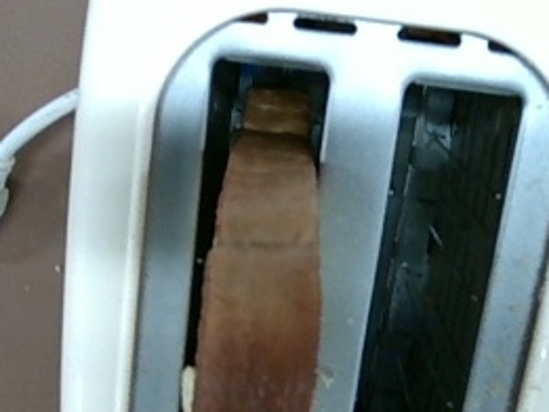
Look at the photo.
* **point column 339, row 141 z-depth (meters):** 0.181
* **point column 512, row 158 observed depth (meters):** 0.179
* **distance from point column 415, row 30 to point column 163, row 78 (meters):** 0.054
